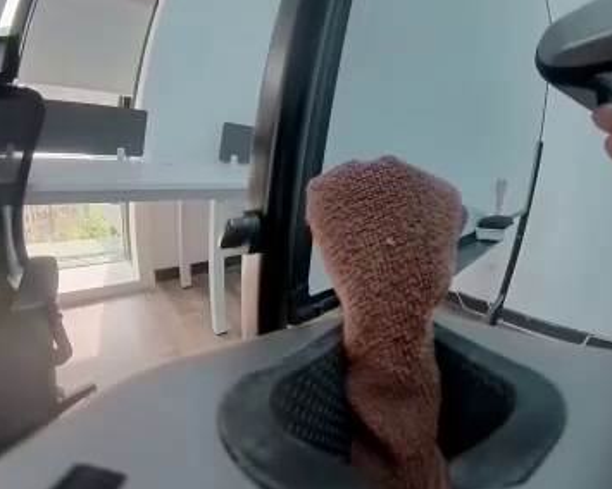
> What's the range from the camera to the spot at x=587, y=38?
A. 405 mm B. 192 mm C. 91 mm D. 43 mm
D.
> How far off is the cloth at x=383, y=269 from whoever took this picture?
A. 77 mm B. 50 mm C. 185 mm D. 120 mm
A.
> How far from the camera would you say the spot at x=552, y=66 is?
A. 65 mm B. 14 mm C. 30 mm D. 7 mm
A.
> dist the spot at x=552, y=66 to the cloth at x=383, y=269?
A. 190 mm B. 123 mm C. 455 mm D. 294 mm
B.
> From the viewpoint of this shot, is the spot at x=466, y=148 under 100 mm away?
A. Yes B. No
B.
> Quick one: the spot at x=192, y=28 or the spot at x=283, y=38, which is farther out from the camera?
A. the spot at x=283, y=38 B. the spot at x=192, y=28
B.
